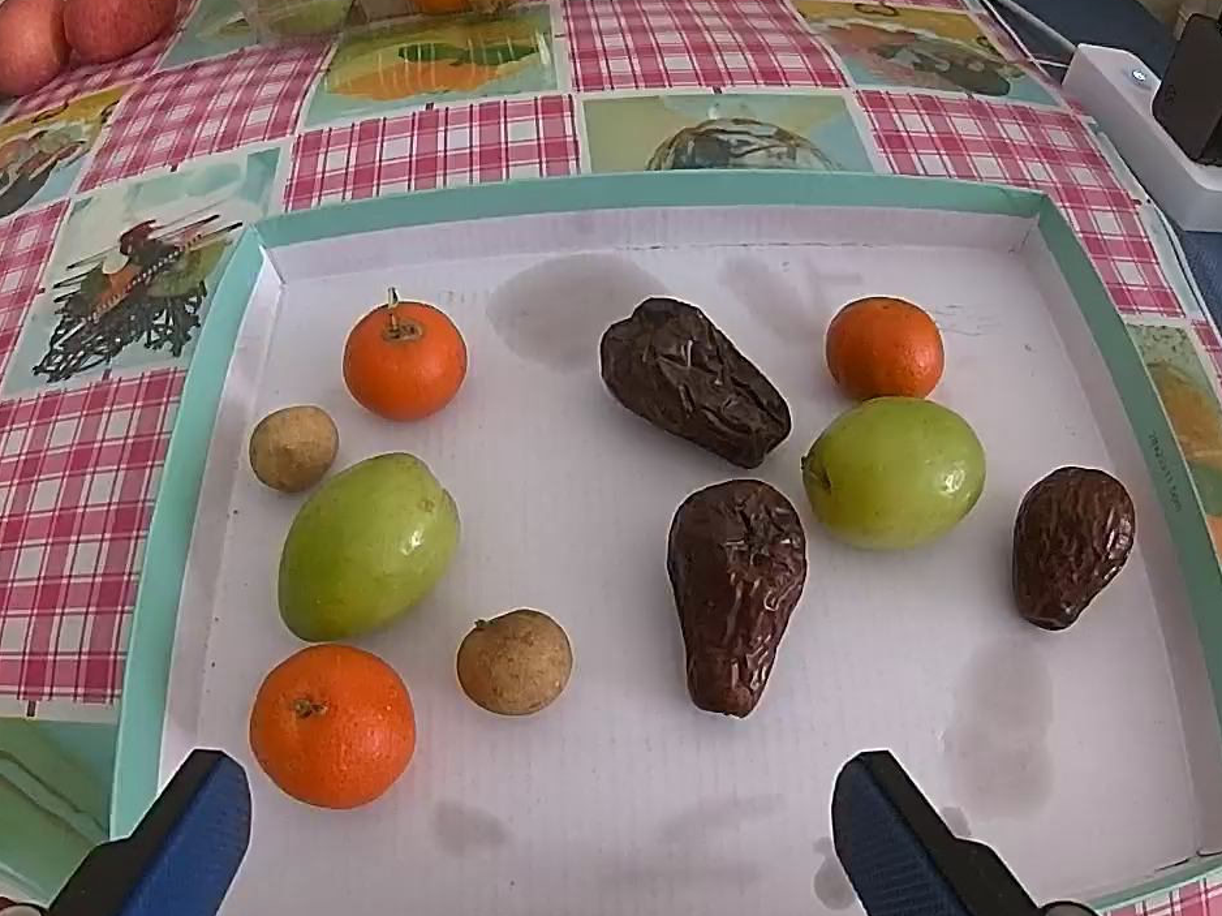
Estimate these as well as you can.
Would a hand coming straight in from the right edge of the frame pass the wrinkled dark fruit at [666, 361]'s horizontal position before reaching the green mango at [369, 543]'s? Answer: Yes.
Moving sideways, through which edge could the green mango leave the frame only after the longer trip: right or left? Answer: Right.
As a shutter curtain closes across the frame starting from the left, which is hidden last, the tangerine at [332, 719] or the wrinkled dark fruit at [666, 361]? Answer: The wrinkled dark fruit.
